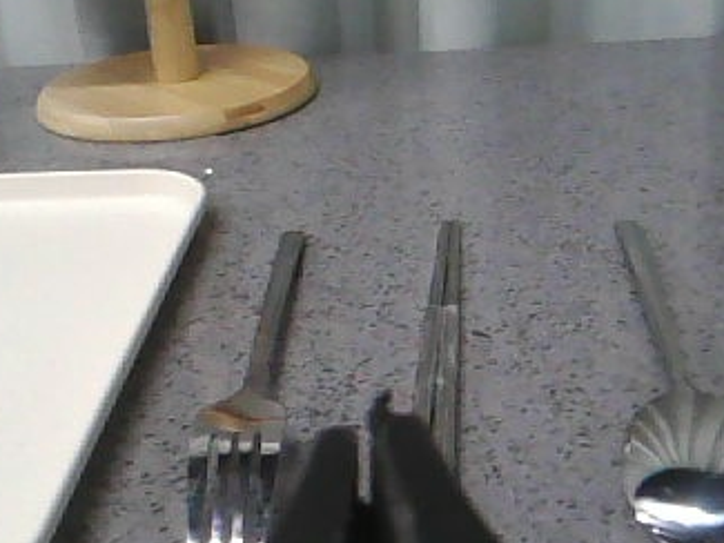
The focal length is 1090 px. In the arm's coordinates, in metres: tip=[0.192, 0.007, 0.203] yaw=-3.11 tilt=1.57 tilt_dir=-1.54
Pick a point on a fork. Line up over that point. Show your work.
Fork: pixel (237, 435)
Going straight down, the gripper lands: below the image
Error right in the image: about -0.041 m
Error up in the image: about 0.140 m
Image right, in the arm's axes = (cos(yaw), sin(yaw)) = (cos(-3.11), sin(-3.11)) = (-1.000, -0.032)
Image up, in the arm's axes = (-sin(yaw), cos(yaw)) = (0.032, -1.000)
Move = error right * image right + error up * image up = -0.041 * (-1.000, -0.032) + 0.140 * (0.032, -1.000) = (0.045, -0.139) m
Goal = tip + move = (0.192, 0.007) + (0.045, -0.139) = (0.237, -0.132) m
Length of the move = sqrt(0.045^2 + (-0.139)^2) = 0.146 m
Lined up before the move (within 0.02 m)? 0.146 >= 0.02, so no
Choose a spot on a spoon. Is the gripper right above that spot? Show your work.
Spoon: pixel (707, 490)
Going straight down, the gripper lands: below the image
Error right in the image: about 0.071 m
Error up in the image: about 0.120 m
Image right, in the arm's axes = (cos(yaw), sin(yaw)) = (cos(-3.11), sin(-3.11)) = (-1.000, -0.032)
Image up, in the arm's axes = (-sin(yaw), cos(yaw)) = (0.032, -1.000)
Move = error right * image right + error up * image up = 0.071 * (-1.000, -0.032) + 0.120 * (0.032, -1.000) = (-0.067, -0.122) m
Goal = tip + move = (0.192, 0.007) + (-0.067, -0.122) = (0.125, -0.115) m
Length of the move = sqrt((-0.067)^2 + (-0.122)^2) = 0.139 m
Lined up (within 0.02 m)? 0.139 >= 0.02, so no
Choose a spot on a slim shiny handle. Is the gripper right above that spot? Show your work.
Slim shiny handle: pixel (292, 241)
Going straight down, the gripper lands: below the image
Error right in the image: about -0.036 m
Error up in the image: about 0.285 m
Image right, in the arm's axes = (cos(yaw), sin(yaw)) = (cos(-3.11), sin(-3.11)) = (-1.000, -0.032)
Image up, in the arm's axes = (-sin(yaw), cos(yaw)) = (0.032, -1.000)
Move = error right * image right + error up * image up = -0.036 * (-1.000, -0.032) + 0.285 * (0.032, -1.000) = (0.045, -0.284) m
Goal = tip + move = (0.192, 0.007) + (0.045, -0.284) = (0.237, -0.277) m
Length of the move = sqrt(0.045^2 + (-0.284)^2) = 0.288 m
Lined up (within 0.02 m)? 0.288 >= 0.02, so no
